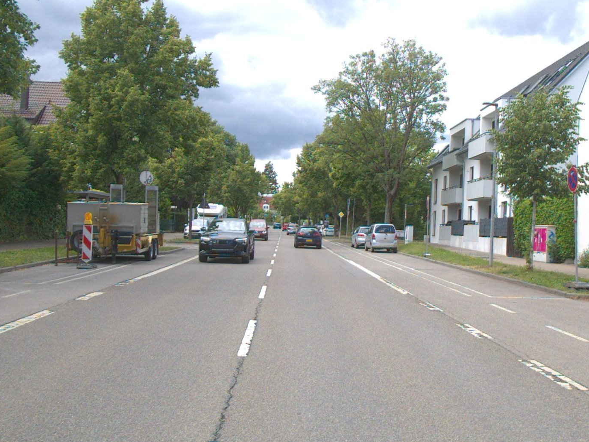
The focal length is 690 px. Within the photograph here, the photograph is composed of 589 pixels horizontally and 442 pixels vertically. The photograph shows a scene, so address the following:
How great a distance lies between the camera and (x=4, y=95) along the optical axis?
66.8 feet

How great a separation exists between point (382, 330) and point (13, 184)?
828 inches

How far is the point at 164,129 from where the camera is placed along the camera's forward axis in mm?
31893

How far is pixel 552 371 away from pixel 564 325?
4.12 meters

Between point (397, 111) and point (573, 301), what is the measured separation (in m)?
36.1

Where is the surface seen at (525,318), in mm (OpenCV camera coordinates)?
(4077, 1638, 12062)

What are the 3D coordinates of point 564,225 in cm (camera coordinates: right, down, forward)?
(1181, 18, 2990)

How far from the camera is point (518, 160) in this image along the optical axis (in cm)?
2240

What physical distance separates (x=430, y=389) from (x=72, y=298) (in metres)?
8.75

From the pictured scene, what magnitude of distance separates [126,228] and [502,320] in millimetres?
15592

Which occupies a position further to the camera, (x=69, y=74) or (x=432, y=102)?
(x=432, y=102)

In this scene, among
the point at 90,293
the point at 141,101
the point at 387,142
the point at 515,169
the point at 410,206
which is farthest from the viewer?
the point at 410,206

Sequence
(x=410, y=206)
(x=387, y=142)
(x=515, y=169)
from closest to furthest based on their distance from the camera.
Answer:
(x=515, y=169), (x=387, y=142), (x=410, y=206)

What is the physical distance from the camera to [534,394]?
6511 millimetres

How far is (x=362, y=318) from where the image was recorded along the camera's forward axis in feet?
38.4

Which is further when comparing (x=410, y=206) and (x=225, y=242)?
(x=410, y=206)

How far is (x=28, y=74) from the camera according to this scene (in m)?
20.4

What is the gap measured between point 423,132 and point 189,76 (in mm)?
23521

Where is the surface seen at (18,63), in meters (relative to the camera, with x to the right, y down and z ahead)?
(-7.67, -4.18, 19.35)

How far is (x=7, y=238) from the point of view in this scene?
30080 millimetres

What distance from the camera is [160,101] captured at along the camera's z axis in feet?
108

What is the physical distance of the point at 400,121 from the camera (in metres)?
57.3

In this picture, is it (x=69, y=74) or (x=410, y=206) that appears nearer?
(x=69, y=74)
